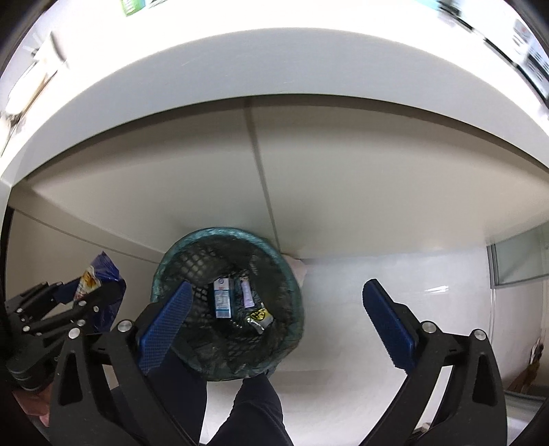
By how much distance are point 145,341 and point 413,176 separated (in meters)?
0.23

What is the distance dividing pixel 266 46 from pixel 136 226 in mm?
427

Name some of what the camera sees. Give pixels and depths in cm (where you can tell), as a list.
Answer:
- round mesh bin [291,288]
- dark trouser leg [254,408]
- small pale packet [246,292]: 54.8 cm
- yellow-and-black wrapper [260,315]: 52.9 cm
- blue-and-white milk carton [222,297]: 52.1 cm
- white worktop [242,66]

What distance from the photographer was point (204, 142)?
142mm

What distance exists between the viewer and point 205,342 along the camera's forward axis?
14.76 inches

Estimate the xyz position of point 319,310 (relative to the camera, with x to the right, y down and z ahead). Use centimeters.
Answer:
(16.1, 34.4, 78.2)

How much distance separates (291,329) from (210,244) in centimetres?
21.7

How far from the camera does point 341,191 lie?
0.21m

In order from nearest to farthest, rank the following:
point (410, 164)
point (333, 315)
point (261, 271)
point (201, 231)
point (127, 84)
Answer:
point (127, 84) → point (410, 164) → point (201, 231) → point (261, 271) → point (333, 315)

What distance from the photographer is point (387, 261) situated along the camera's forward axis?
80.8cm

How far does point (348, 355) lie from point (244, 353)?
58.2 cm

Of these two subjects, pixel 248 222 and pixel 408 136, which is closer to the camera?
pixel 408 136

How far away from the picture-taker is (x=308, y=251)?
0.51 m

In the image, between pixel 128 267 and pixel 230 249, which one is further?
pixel 128 267

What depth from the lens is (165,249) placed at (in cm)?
61.0

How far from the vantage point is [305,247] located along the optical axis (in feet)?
1.50

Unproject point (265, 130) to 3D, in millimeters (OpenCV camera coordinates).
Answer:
(-9, -62, 131)

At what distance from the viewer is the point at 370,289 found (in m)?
0.10
